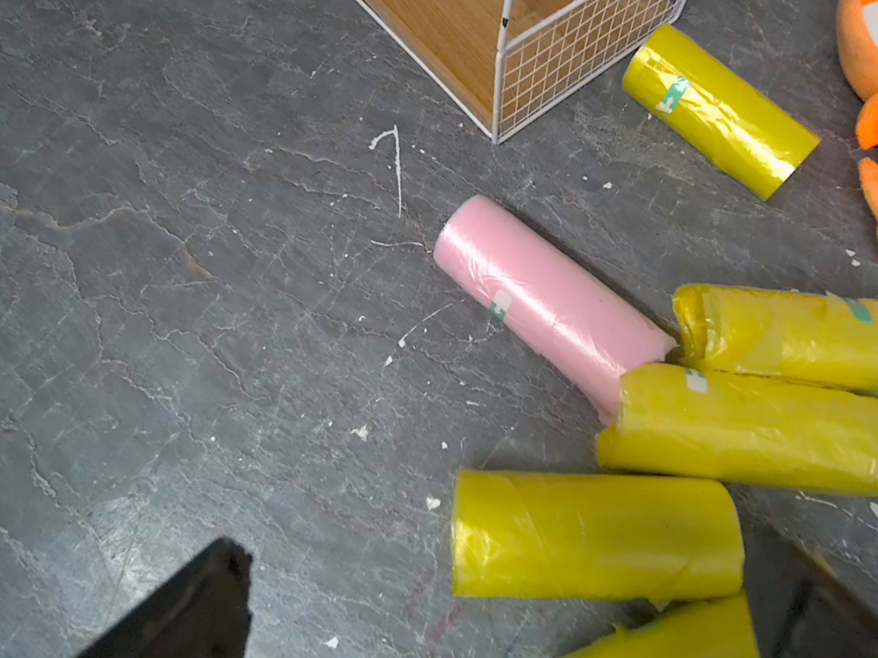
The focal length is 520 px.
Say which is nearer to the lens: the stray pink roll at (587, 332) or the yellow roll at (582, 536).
yellow roll
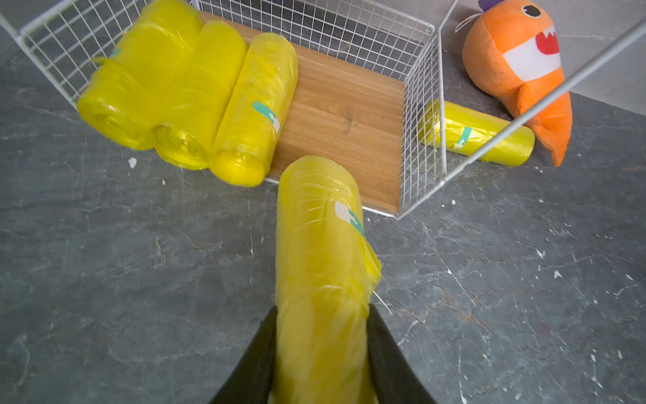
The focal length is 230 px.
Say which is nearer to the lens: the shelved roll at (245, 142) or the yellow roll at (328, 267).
yellow roll
